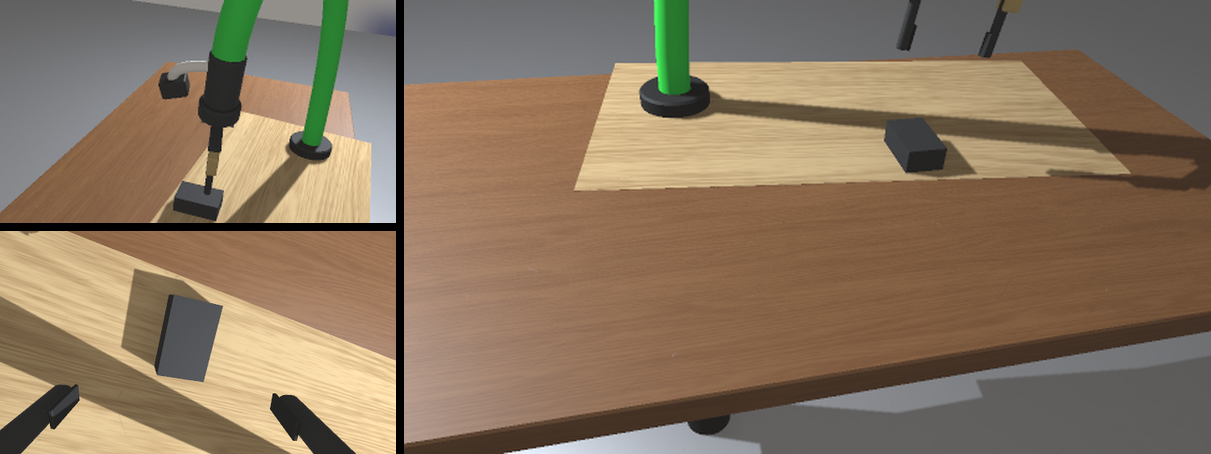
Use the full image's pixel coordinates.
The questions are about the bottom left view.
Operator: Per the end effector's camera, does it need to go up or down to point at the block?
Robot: Up.
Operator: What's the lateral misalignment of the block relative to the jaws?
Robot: Right 1 cm.
